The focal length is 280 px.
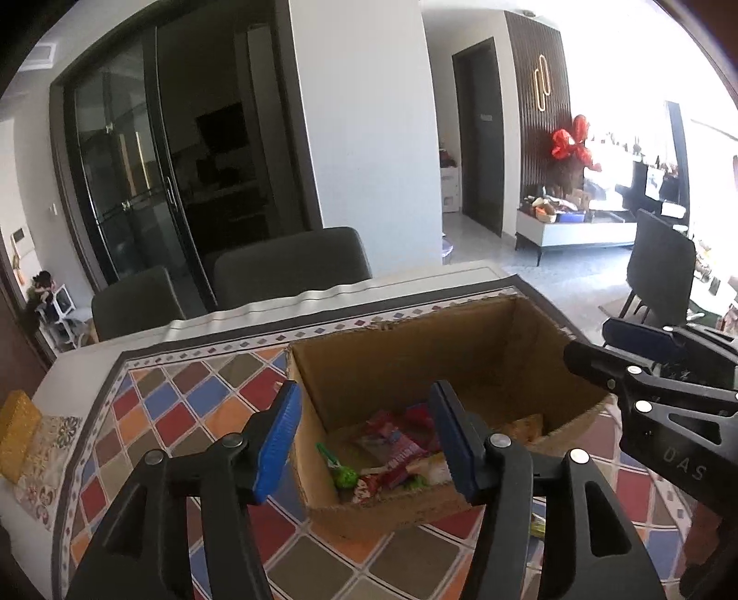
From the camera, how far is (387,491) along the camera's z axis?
0.246 m

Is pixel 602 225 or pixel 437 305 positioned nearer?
pixel 437 305

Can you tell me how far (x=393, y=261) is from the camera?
1.467 meters

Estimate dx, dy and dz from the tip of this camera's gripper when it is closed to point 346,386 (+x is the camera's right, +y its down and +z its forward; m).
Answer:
(-0.019, 0.038, 0.148)

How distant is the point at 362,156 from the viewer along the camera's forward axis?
1138 mm

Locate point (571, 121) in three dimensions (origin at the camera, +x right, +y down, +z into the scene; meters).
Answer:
(1.901, -1.780, 1.624)

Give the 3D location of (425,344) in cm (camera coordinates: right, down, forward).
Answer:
(5.8, 2.9, 26.8)

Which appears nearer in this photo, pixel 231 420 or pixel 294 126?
pixel 231 420

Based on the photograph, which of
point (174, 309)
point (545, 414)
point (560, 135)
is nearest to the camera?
point (545, 414)

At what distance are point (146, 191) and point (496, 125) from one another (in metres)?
3.004

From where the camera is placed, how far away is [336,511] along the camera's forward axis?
0.416 ft

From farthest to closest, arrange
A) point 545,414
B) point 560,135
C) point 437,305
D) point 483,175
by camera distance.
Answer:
point 483,175 > point 560,135 > point 437,305 > point 545,414

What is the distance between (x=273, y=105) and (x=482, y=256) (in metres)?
1.987

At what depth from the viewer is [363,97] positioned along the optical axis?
97.7 centimetres

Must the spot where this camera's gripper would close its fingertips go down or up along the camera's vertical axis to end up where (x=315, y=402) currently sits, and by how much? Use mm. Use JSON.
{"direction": "down", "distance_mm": 58}

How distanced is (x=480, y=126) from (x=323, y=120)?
95.60 inches

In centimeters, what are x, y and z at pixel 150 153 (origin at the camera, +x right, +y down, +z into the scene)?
(-112.9, -84.0, 98.5)

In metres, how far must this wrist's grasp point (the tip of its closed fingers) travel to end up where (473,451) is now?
0.067

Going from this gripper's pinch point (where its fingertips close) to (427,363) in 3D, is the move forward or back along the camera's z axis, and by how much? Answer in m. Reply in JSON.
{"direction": "forward", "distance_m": 0.153}

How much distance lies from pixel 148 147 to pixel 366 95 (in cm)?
114.2

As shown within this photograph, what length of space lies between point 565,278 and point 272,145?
89.14 inches

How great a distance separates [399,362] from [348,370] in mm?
50

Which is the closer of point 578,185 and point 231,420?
point 231,420

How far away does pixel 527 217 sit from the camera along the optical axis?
6.497 ft

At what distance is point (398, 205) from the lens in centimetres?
130.0

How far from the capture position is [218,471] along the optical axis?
0.201 feet

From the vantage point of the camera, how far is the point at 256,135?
1184 mm
